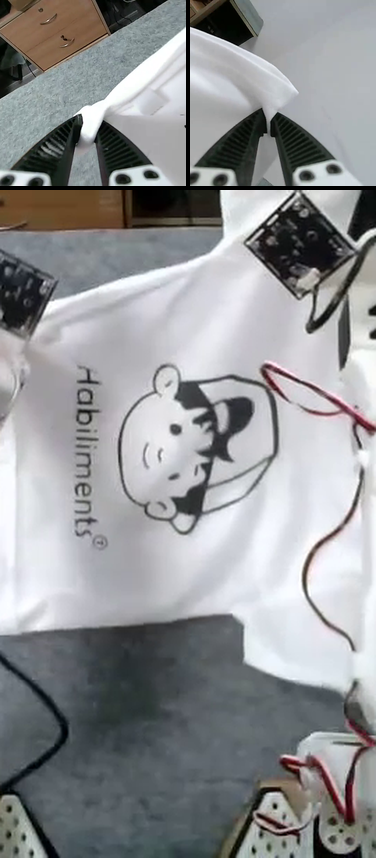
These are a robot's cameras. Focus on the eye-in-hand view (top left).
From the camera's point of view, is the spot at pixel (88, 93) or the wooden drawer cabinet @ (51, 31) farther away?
wooden drawer cabinet @ (51, 31)

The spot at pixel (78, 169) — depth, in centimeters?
24.1

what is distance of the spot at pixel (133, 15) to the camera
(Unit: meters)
1.225

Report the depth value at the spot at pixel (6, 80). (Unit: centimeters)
161.8

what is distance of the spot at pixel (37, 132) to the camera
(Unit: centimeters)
31.0

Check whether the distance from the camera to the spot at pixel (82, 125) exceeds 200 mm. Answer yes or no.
No.

